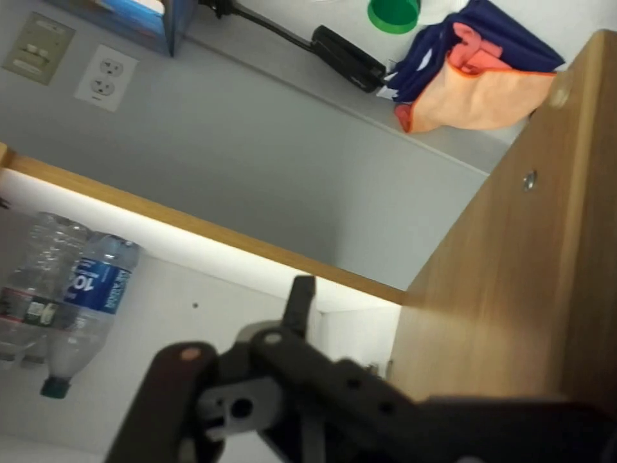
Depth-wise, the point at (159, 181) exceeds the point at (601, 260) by 73 centimetres.
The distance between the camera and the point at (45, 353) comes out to 64 centimetres.
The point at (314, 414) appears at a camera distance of 9 centimetres.
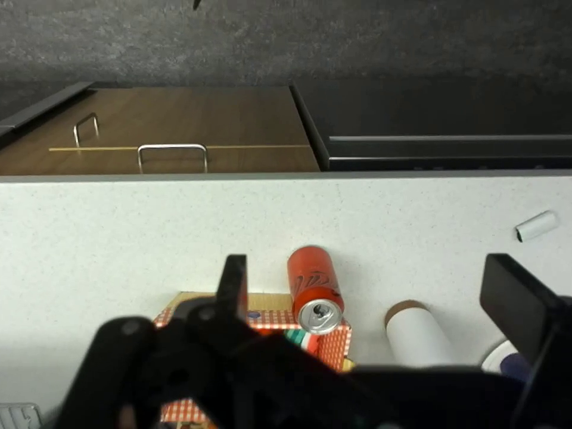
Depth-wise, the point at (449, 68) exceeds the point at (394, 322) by 73 centimetres.
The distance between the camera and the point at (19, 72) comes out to 134 centimetres.
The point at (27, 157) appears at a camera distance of 70 centimetres.
